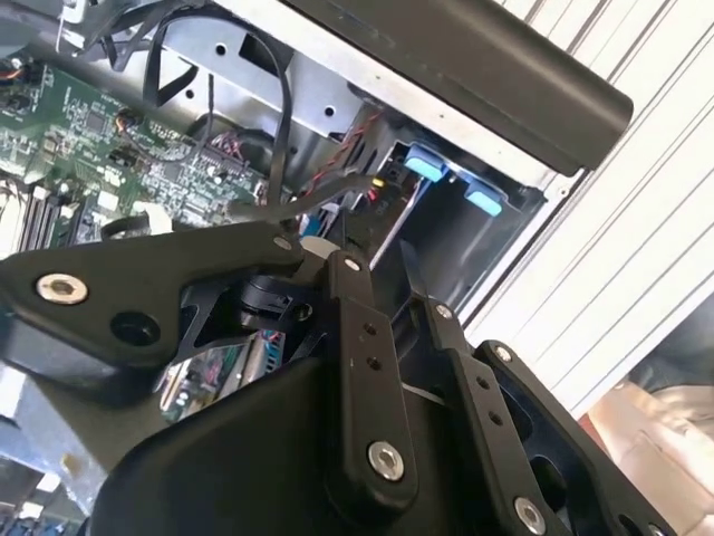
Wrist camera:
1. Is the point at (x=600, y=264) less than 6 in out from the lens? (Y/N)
N.
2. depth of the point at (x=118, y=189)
12.9 in.
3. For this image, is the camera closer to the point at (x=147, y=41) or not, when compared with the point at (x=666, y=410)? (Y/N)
Y.
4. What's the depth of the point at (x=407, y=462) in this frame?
2.6 in.
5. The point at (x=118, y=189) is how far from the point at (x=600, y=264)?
15.9 in.
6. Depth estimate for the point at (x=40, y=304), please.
2.4 in.
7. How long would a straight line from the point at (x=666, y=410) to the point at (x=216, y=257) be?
26.8 in.
